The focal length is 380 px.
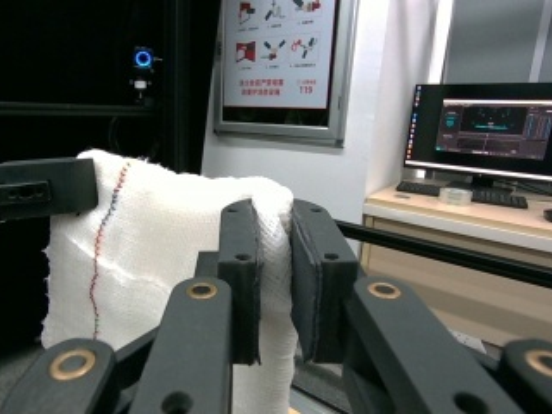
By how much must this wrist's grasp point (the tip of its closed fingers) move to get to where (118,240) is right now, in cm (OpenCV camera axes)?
(-7.1, 0.9, 5.4)

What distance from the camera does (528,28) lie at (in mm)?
1603

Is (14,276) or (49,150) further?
(14,276)

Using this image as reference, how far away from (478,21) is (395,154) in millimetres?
680

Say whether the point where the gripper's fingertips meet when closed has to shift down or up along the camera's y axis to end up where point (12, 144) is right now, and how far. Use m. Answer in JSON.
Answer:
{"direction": "up", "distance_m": 0.216}

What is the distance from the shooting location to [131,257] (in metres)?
0.165

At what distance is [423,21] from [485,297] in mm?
1104

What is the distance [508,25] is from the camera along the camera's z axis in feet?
5.370

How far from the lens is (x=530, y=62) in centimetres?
162.3

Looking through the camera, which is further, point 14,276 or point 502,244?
point 14,276

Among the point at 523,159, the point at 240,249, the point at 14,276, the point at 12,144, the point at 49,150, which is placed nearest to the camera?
the point at 240,249

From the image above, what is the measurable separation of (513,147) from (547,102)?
180mm

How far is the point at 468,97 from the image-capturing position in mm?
1564

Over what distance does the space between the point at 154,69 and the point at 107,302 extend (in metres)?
1.462

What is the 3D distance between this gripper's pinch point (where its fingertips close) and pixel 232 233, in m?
0.024

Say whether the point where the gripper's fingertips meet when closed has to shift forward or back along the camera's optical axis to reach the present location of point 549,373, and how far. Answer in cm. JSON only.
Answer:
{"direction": "back", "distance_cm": 6.4}

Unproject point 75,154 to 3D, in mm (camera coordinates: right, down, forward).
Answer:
(-754, -198, 1336)

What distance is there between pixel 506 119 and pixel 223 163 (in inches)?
45.39

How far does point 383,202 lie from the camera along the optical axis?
1.402 meters

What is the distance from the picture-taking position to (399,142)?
164.5 centimetres

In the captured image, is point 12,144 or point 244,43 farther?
point 244,43

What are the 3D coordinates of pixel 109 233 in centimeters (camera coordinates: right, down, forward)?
(-7.8, 1.3, 16.8)

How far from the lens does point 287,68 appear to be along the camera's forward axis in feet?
4.874

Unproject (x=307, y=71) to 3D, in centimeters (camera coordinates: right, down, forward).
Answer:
(11.7, -51.4, 144.0)

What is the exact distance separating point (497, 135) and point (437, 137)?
21.3 centimetres

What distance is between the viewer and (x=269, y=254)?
0.347ft

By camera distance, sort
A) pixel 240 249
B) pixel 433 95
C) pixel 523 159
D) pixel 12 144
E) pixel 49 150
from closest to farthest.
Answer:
pixel 240 249 → pixel 12 144 → pixel 49 150 → pixel 523 159 → pixel 433 95
